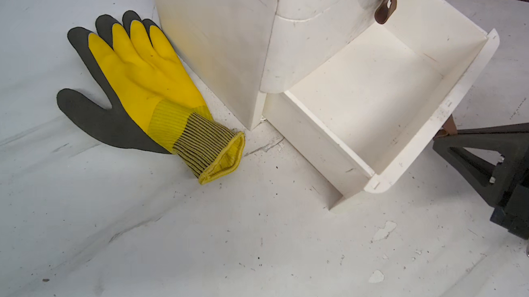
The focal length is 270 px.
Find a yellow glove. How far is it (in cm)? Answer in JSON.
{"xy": [141, 65], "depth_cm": 30.2}
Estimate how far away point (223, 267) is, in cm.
26.4
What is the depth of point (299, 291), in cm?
26.5
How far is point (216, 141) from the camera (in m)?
0.273
